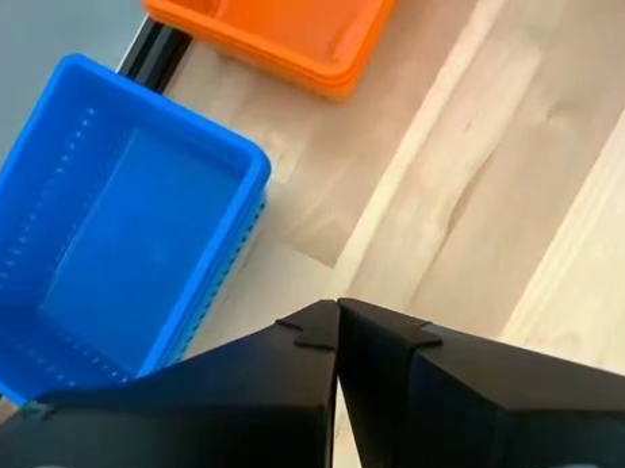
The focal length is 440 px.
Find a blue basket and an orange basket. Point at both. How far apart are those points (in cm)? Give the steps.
Blue basket: pixel (119, 214), depth ≈ 27.4 cm
Orange basket: pixel (306, 38), depth ≈ 26.0 cm
Gap across the image ≈ 15.6 cm
Depth gap = 27.4 − 26.0 = 1.4 cm
Distance = √(gap across the image² + depth gap²) = √(15.6² + 1.4²) = 15.7 cm
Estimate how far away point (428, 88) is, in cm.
24.8
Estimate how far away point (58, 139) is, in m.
0.237
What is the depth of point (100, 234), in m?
0.276
